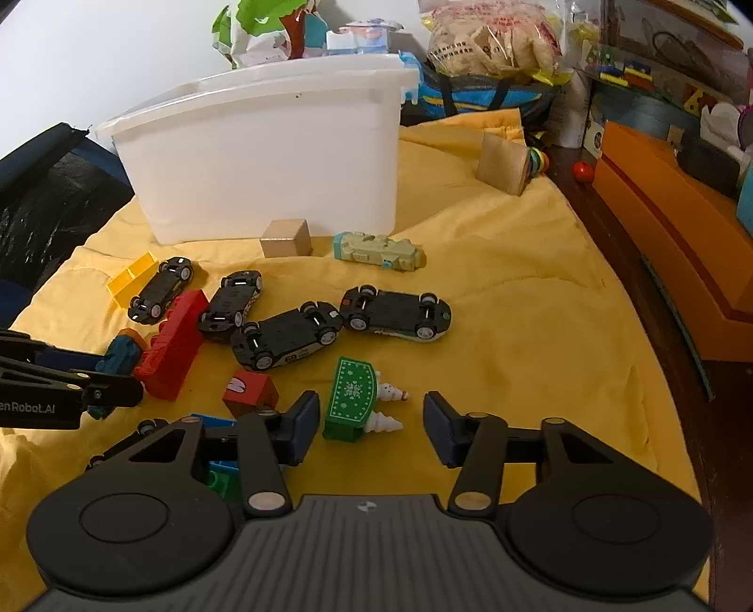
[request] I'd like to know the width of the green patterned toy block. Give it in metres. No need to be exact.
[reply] 0.02
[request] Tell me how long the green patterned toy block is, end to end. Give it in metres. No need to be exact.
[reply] 0.04
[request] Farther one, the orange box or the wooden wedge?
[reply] wooden wedge
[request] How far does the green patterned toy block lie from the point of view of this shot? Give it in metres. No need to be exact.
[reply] 0.15
